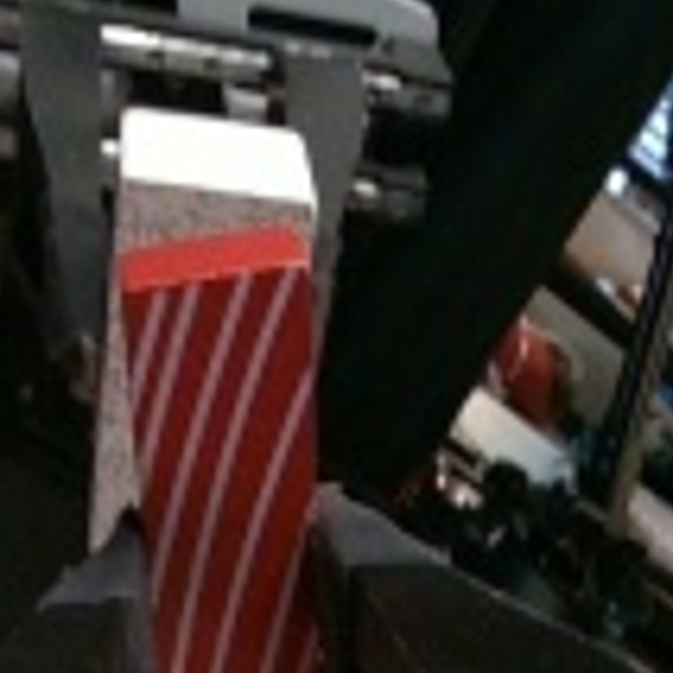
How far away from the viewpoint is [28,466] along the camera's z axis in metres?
0.559

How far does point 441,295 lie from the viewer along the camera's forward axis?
814 millimetres

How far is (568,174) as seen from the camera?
0.785 metres

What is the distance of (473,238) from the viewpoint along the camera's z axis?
0.803 metres

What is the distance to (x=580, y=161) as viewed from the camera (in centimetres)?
78.2

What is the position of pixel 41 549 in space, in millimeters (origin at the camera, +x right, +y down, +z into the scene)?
(-157, 85, 512)

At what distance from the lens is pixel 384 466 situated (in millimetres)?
850

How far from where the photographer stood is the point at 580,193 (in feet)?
2.596

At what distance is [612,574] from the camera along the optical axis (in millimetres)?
787

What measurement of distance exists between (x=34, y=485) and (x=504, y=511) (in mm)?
373

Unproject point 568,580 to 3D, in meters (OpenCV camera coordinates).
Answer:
(0.171, 0.138, 0.764)

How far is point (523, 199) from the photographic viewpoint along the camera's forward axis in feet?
2.605

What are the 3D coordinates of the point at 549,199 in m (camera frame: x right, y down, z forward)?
(0.160, -0.077, 0.791)
